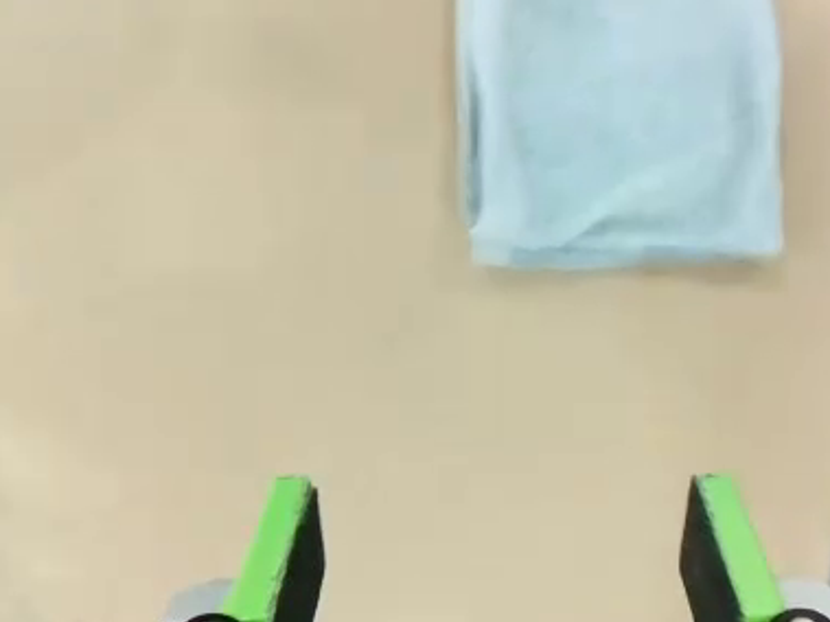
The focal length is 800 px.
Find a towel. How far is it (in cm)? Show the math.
Position in the image: (616, 77)
Edges: (460, 114), (778, 103)
Apparent span = sqrt((778 - 460)^2 + (114 - 103)^2) = 318 px
Actual span: about 17.3 cm
Distance = focal length * actual span / apparent span = 800 * 17.3 / 318 = 43.5 cm
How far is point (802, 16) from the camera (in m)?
0.416
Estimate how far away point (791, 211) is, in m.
0.425
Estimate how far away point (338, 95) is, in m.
0.454
